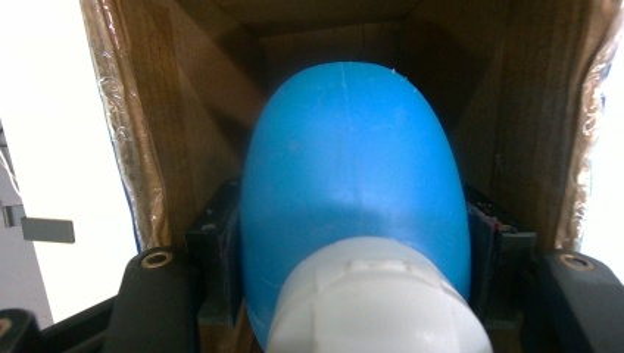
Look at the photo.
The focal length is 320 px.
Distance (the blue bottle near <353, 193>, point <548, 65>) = 7.1 centimeters
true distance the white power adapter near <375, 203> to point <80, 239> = can't see any white power adapter
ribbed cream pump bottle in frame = 0
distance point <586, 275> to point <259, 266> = 6.8 centimeters
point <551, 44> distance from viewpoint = 8.9 centimeters
